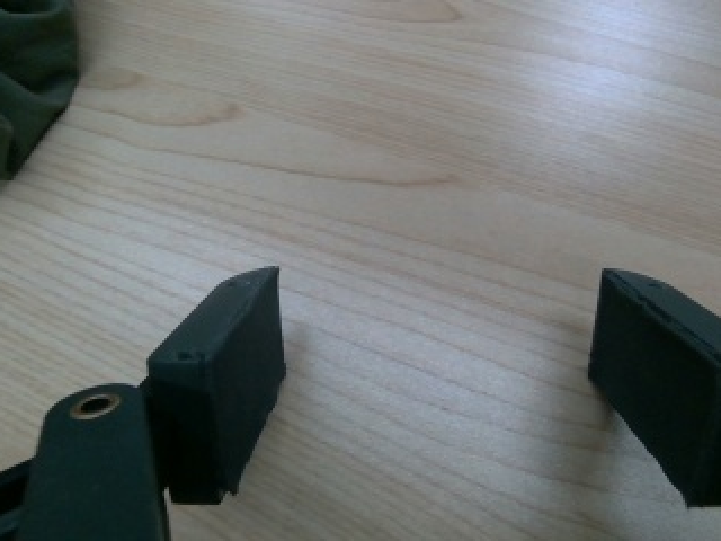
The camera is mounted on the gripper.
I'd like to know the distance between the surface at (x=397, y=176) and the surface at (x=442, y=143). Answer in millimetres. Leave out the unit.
17
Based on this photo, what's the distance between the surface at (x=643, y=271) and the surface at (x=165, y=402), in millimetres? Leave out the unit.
106
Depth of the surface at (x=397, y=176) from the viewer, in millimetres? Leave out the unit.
130
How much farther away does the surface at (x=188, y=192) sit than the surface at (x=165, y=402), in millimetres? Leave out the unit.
67
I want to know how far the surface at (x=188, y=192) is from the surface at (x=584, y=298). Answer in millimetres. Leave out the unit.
103
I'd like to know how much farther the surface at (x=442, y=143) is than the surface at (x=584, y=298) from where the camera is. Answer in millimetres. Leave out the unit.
23
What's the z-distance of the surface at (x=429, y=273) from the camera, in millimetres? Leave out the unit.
117
